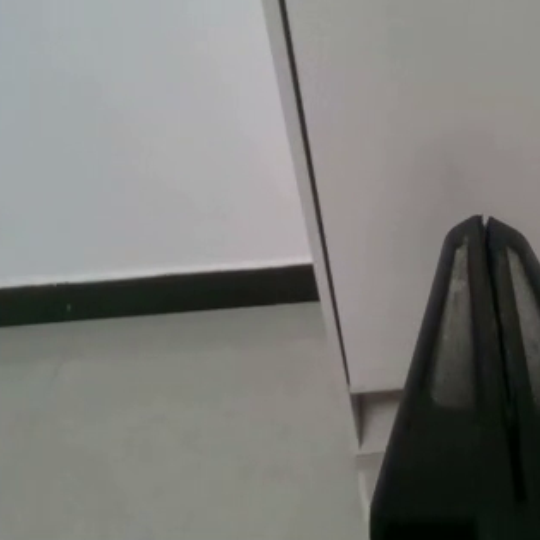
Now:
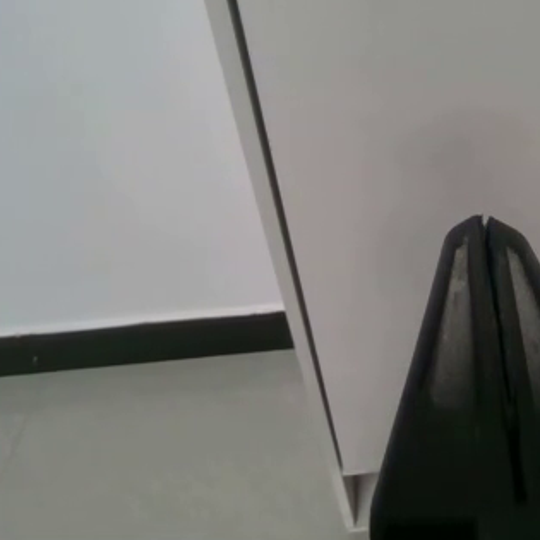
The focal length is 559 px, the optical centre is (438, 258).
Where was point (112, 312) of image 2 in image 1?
[139, 263]
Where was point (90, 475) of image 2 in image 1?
[120, 408]
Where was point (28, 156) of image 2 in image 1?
[71, 112]
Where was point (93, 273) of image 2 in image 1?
[124, 224]
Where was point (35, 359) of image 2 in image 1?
[67, 307]
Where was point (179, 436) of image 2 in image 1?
[200, 375]
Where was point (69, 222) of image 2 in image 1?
[105, 175]
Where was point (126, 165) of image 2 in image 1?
[158, 122]
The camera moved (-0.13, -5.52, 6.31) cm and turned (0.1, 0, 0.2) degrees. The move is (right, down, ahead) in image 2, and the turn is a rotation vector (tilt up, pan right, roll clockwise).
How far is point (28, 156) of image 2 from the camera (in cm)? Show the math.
Match in image 1: (71, 112)
Lens distortion: small
Without the rotation = (71, 112) rotated by (-0.1, 0, -0.2) degrees = (71, 114)
Parallax in x = 71 − 28 = 43 px
Pixels from centre = 71 − 438 = -367 px
Depth = (focal length × move right − pixels from centre × move ahead) ÷ parallax = (559 × (-0.13) − (-367) × 6.31) ÷ 43 = (-72.67 − (-2315.77)) ÷ 43 = 2243.1 ÷ 43 = 52.2 cm
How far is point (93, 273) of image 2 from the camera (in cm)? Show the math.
Match in image 1: (124, 224)
Lens distortion: small
Without the rotation = (124, 224) rotated by (-0.1, 0, -0.2) degrees = (124, 226)
Parallax in y = 226 − 273 = -47 px
Pixels from centre = 226 − 258 = -32 px
Depth = (focal length × move down − pixels from centre × move ahead) ÷ parallax = (559 × (-5.52) − (-32) × 6.31) ÷ (-47) = (-3085.68 − (-201.92)) ÷ (-47) = -2883.76 ÷ (-47) = 61.4 cm
